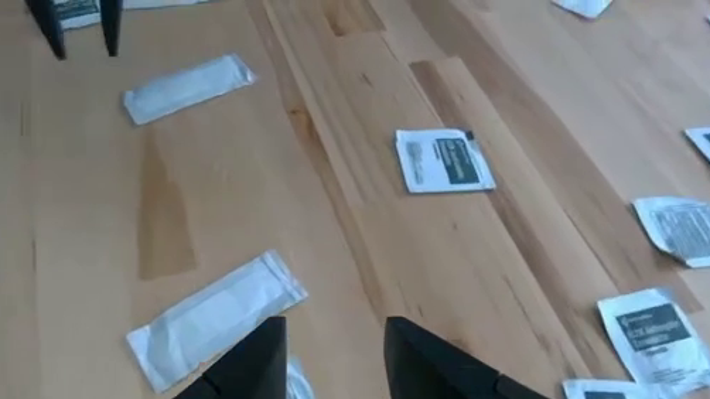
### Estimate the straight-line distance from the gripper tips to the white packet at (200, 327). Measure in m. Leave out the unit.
0.134

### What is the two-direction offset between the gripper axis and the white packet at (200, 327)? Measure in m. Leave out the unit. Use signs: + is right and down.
(-0.060, 0.058)

